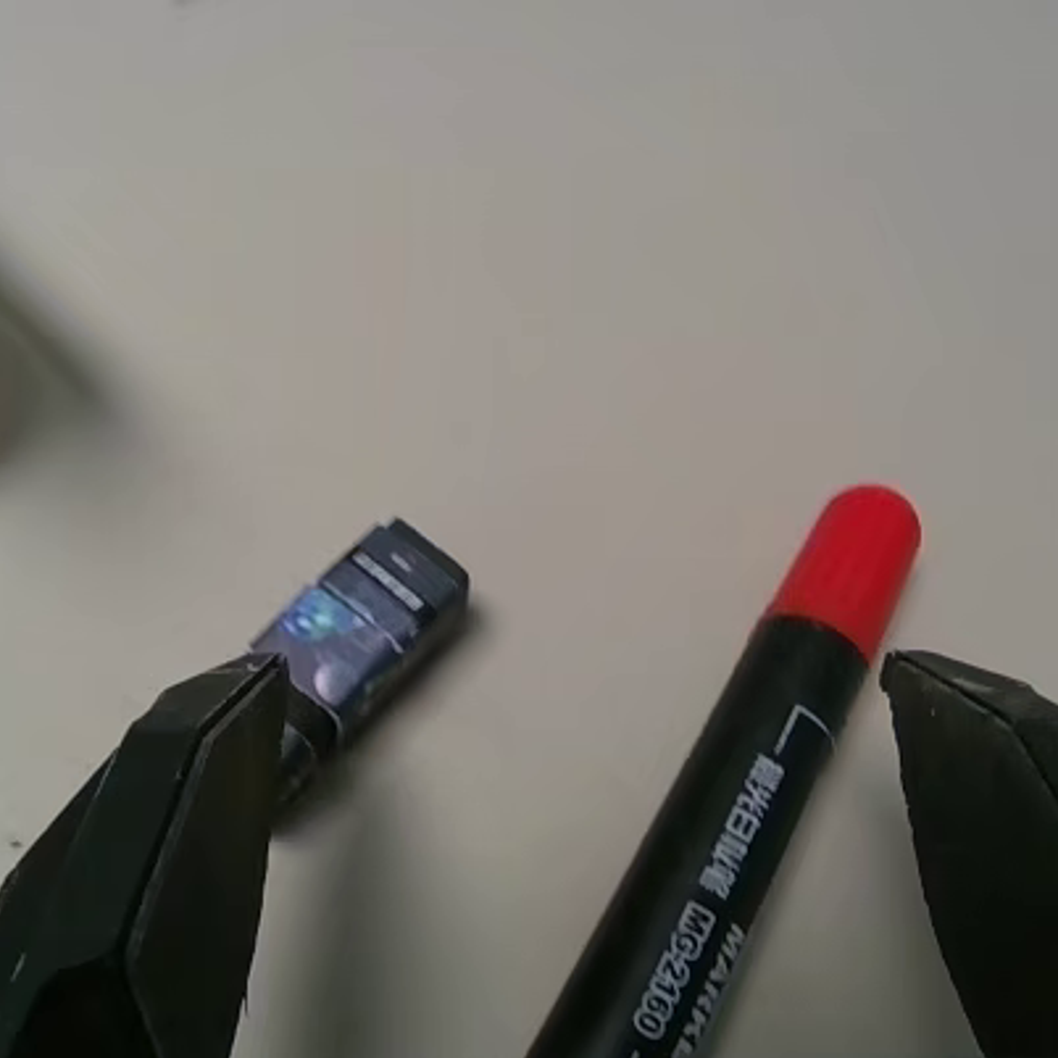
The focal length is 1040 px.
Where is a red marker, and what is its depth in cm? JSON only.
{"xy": [748, 806], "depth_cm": 13.9}
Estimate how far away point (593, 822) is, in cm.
15.0
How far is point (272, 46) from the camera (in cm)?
20.0
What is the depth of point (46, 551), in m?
0.154
